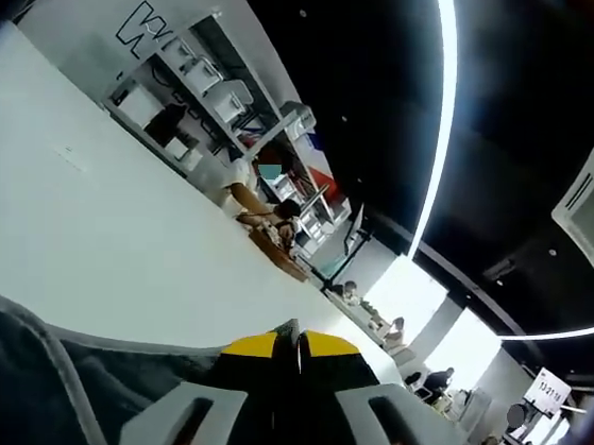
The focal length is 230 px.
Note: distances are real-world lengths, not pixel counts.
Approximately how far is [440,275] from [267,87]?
548.6 centimetres

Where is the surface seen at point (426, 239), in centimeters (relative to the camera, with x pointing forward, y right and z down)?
(426.9, 281.4, 33.4)

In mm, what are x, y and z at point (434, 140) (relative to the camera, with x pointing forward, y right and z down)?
(2264, 1699, -1025)

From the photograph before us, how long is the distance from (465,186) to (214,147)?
3.415 metres

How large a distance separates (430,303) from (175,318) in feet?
19.686

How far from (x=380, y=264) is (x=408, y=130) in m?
3.877

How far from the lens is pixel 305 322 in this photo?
47.8 cm

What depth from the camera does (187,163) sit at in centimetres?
211.2

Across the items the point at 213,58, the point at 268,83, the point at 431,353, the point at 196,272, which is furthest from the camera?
the point at 431,353

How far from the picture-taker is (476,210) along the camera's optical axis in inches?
99.50

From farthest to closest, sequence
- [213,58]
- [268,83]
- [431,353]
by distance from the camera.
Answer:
[431,353], [268,83], [213,58]

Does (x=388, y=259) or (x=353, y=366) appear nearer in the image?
(x=353, y=366)

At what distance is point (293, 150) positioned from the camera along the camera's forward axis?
285.9 cm

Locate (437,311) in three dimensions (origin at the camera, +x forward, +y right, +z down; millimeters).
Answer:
(4488, 3552, 2169)

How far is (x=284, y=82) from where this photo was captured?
9.069 ft

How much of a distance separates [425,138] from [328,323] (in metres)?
2.644

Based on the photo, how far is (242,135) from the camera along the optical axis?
2.686 metres

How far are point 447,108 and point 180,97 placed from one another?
8.626 ft

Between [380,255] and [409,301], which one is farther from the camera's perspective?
[380,255]

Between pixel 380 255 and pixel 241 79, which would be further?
pixel 380 255

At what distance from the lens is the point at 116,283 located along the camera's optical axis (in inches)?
4.61

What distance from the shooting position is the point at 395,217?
4.542m

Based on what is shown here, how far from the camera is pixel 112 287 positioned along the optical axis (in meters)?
0.110
